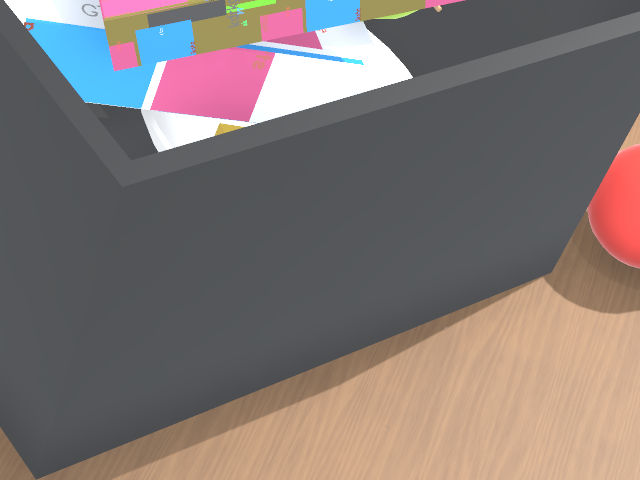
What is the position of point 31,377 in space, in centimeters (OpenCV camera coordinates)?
(-11.3, 5.4, 70.8)

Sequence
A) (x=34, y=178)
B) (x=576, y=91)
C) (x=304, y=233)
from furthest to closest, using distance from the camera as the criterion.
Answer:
(x=576, y=91)
(x=304, y=233)
(x=34, y=178)

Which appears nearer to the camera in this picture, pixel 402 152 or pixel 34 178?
pixel 34 178

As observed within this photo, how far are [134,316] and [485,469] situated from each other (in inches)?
7.89

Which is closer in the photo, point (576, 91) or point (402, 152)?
point (402, 152)

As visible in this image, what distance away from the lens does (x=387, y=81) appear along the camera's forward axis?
878 mm

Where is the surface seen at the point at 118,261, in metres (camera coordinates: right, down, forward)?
(-0.072, 0.008, 0.648)

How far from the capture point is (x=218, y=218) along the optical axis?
26.31 inches

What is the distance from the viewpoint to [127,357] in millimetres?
703

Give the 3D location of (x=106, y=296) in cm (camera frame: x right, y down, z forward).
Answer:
(-7.8, 2.1, 66.0)

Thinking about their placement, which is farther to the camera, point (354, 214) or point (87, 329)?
point (354, 214)

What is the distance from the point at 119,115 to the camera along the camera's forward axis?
2.917ft

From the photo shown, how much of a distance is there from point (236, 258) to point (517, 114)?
14.1 centimetres

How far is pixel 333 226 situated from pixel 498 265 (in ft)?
0.502

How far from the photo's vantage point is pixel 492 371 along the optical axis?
845 millimetres

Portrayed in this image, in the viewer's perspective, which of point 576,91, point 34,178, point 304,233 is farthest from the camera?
point 576,91

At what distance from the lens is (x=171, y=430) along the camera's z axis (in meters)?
0.767

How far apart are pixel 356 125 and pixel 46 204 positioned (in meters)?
0.119

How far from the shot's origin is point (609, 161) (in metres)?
0.848

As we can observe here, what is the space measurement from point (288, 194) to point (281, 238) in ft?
0.091

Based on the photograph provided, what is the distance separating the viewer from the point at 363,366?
32.45 inches

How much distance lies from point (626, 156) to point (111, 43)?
0.295m

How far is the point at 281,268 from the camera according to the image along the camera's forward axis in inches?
28.62
